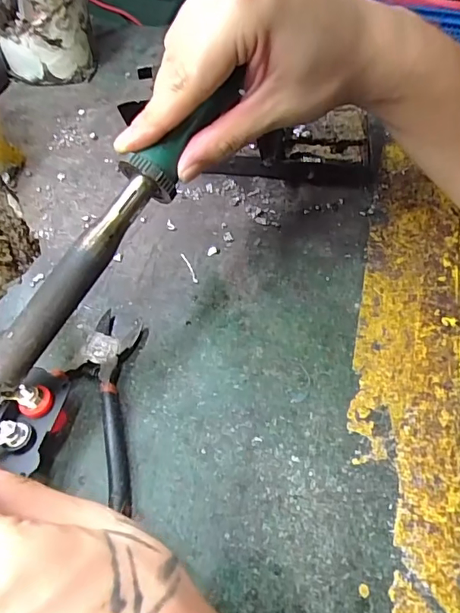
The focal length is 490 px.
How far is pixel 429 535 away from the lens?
236 millimetres

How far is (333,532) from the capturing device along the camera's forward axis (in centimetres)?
23.7

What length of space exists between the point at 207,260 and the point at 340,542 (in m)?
0.179

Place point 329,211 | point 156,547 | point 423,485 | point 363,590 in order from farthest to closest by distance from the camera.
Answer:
point 329,211
point 423,485
point 363,590
point 156,547

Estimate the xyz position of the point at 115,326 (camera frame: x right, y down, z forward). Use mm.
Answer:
(-69, 12, 295)

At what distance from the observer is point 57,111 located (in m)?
0.398

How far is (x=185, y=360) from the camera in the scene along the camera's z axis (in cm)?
28.1

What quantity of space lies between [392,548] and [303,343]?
11.3 centimetres

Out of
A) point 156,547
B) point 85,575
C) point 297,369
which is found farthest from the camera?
point 297,369

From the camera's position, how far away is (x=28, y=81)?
1.357 ft

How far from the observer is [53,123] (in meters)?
0.387

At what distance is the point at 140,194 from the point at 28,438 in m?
0.130

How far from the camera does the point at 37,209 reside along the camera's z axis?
34.1cm

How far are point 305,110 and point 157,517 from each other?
0.687 feet

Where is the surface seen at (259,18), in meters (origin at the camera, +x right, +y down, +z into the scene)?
(0.012, -0.119, 0.199)

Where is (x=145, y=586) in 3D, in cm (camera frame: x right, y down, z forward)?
(-2.6, 8.7, 15.3)

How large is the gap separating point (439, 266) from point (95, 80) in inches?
12.81

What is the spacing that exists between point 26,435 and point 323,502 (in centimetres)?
14.8

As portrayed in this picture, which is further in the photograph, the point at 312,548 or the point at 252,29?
the point at 312,548

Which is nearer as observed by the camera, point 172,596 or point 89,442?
point 172,596

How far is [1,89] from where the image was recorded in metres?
0.414

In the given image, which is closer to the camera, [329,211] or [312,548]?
[312,548]

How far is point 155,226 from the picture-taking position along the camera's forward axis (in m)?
0.334
